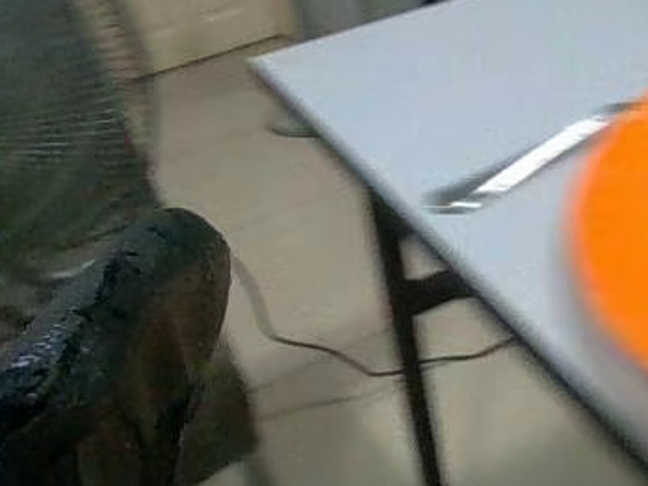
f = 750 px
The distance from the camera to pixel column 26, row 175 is 58.5 cm.
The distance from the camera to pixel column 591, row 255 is 26.1 cm.
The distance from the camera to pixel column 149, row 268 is 8.4 cm.
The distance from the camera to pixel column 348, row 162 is 40.5 cm.
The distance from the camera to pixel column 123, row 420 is 7.3 cm.
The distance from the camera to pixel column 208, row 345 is 9.9 cm.
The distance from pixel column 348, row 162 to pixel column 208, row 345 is 31.3 cm.
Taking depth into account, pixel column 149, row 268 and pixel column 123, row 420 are 1.7 cm apart.
